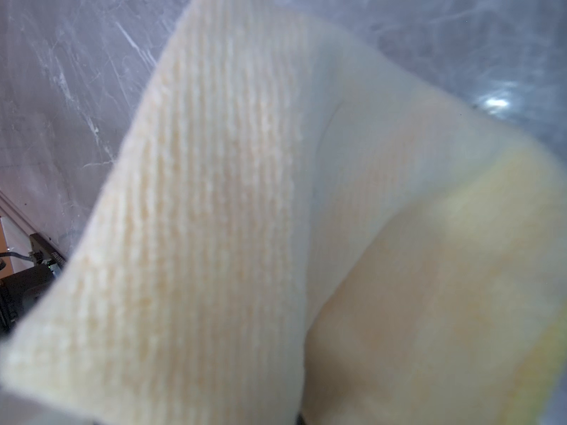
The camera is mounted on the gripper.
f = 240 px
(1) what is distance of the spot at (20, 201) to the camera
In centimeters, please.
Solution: Approximately 36.9 cm.
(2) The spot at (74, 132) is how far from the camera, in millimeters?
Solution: Approximately 230 mm.
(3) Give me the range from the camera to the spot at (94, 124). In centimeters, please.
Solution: Approximately 20.9 cm.
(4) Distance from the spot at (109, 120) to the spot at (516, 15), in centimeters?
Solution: Approximately 26.0 cm.
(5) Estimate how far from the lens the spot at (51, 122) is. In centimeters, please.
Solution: Approximately 24.9 cm.
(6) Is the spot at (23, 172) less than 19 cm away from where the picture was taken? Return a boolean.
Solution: False
